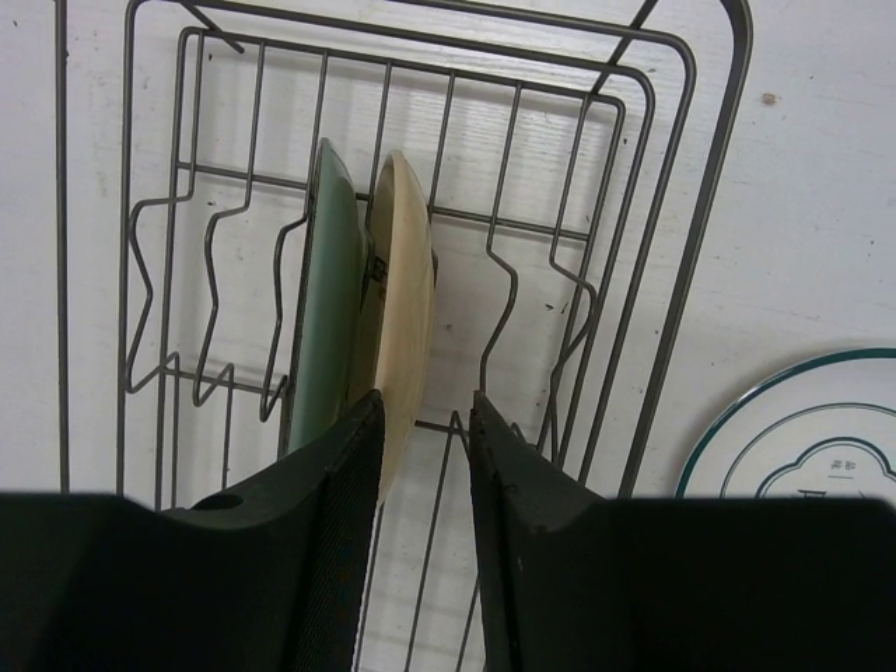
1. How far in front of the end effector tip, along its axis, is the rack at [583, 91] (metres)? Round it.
Roughly 0.18 m
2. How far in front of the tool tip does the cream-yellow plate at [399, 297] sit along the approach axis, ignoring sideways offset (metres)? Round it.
Roughly 0.03 m
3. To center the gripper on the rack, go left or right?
Right
